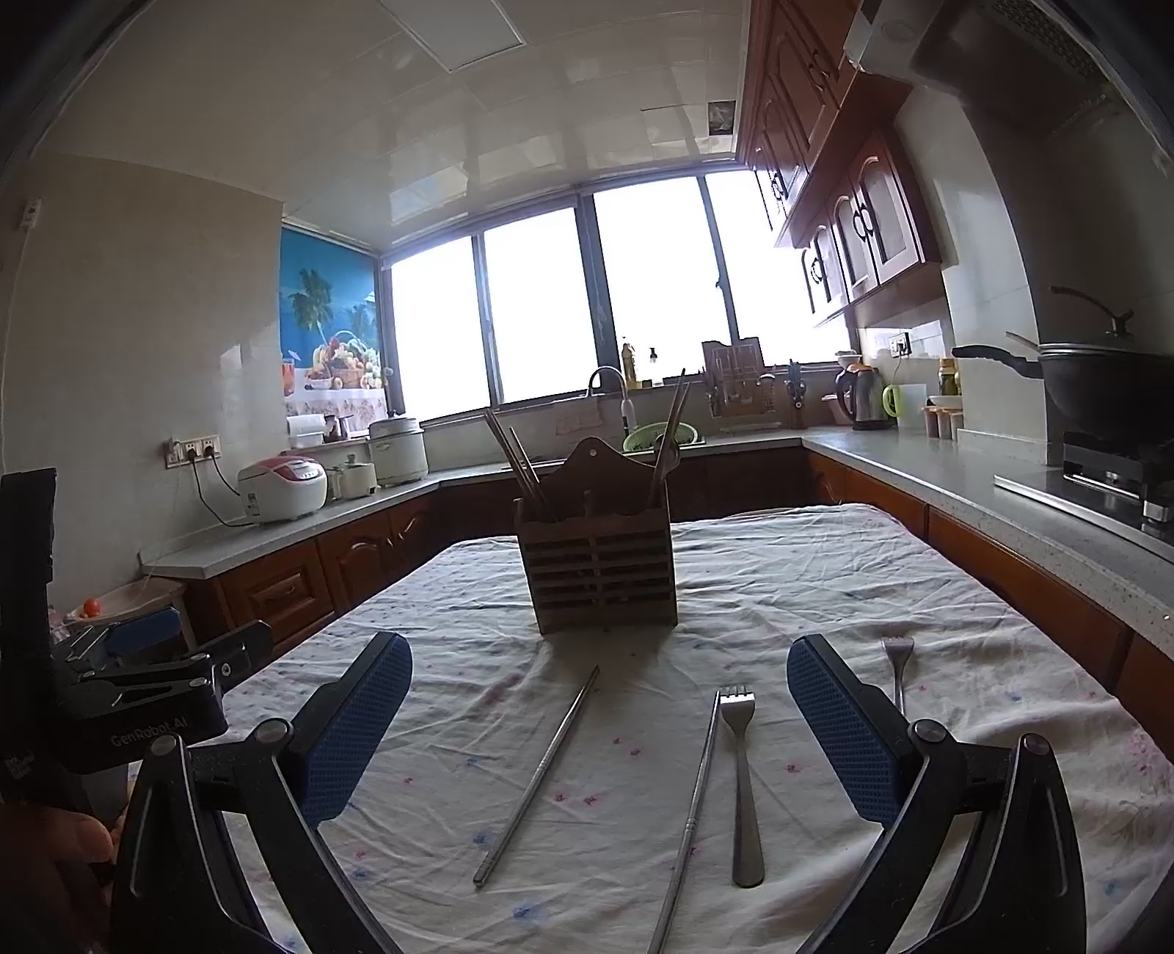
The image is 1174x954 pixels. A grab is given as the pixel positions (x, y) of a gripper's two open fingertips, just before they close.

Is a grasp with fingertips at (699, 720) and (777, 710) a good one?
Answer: Yes

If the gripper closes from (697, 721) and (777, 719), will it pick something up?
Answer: Yes

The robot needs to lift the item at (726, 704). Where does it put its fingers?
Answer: [[704, 724], [770, 719]]

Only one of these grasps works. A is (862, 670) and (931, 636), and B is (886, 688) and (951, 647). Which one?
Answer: A

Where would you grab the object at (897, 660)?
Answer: [[870, 653], [924, 658]]

